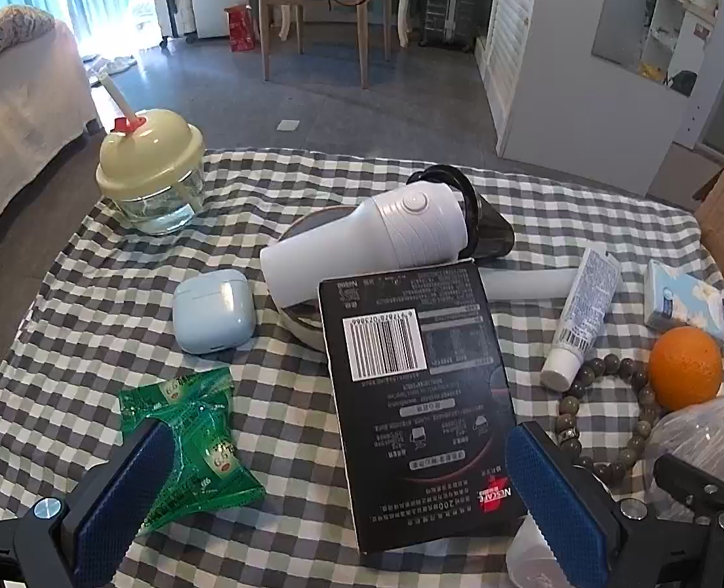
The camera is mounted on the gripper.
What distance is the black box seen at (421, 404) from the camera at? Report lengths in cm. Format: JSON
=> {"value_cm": 16.1}
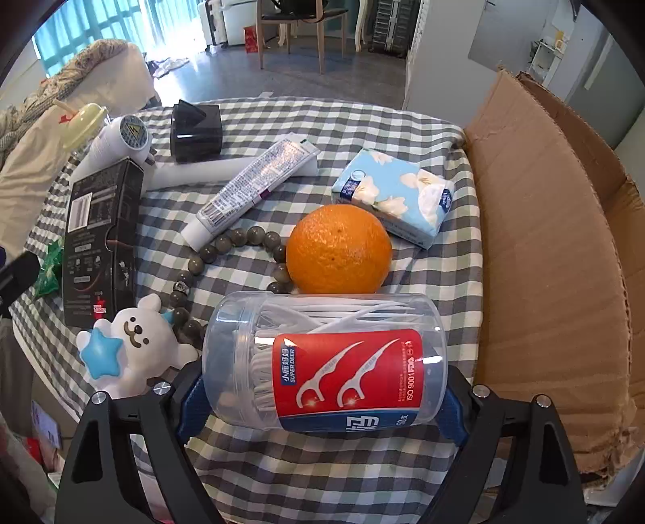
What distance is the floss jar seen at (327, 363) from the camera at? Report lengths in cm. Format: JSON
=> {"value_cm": 7.5}
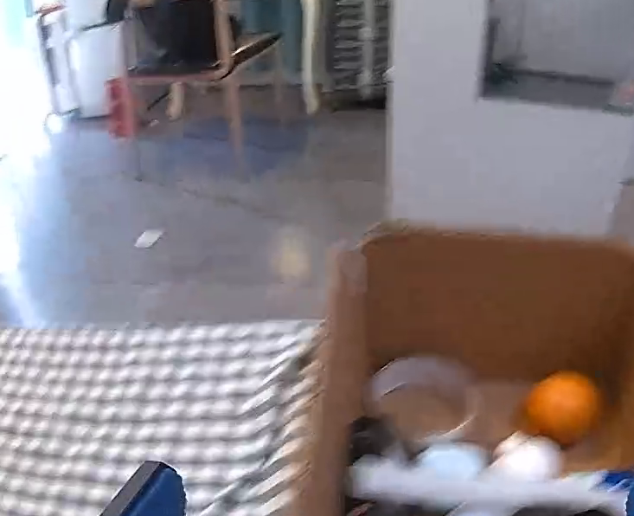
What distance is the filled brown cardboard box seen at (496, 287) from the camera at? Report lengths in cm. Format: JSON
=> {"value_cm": 38.5}
